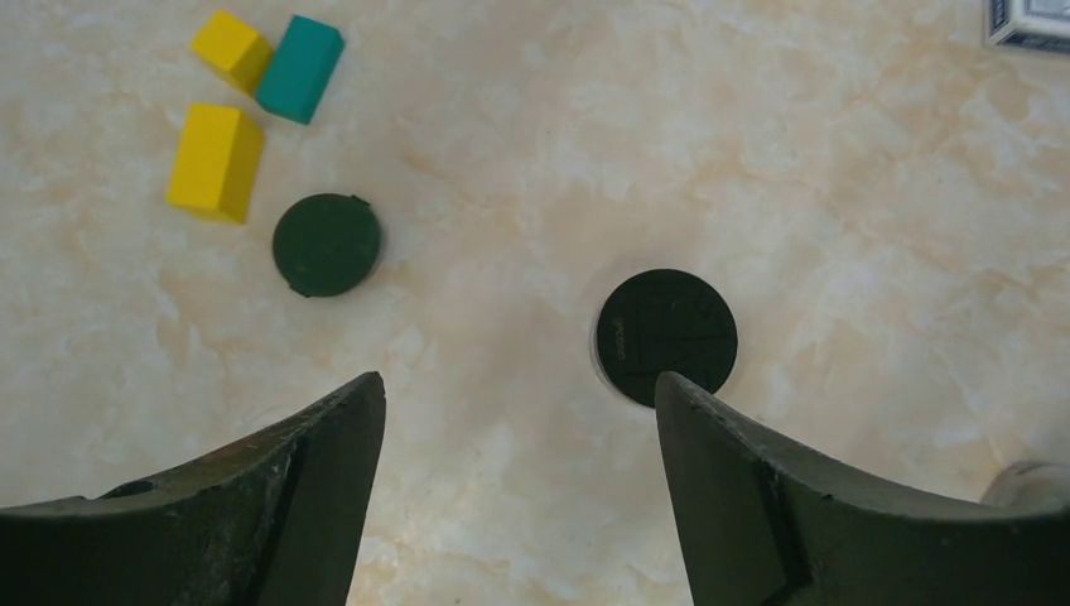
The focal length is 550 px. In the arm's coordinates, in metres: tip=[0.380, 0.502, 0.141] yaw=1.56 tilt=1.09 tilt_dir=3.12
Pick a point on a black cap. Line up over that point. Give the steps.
Black cap: at (328, 234)
Spot straight below the gripper: (521, 402)
Gap right in the picture ~ -0.094 m
Gap up in the picture ~ 0.078 m
Picture right, in the arm's axes = (cos(yaw), sin(yaw)) = (cos(1.56), sin(1.56)) = (0.011, 1.000)
Picture up, in the arm's axes = (-sin(yaw), cos(yaw)) = (-1.000, 0.011)
Move = gap right * picture right + gap up * picture up = -0.094 * (0.011, 1.000) + 0.078 * (-1.000, 0.011) = (-0.079, -0.093) m
Target = tip + move = (0.380, 0.502) + (-0.079, -0.093) = (0.301, 0.409) m
Distance to move = sqrt((-0.079)**2 + (-0.093)**2) = 0.122 m
Already lined up (within 0.02 m)? 0.122 >= 0.02, so no
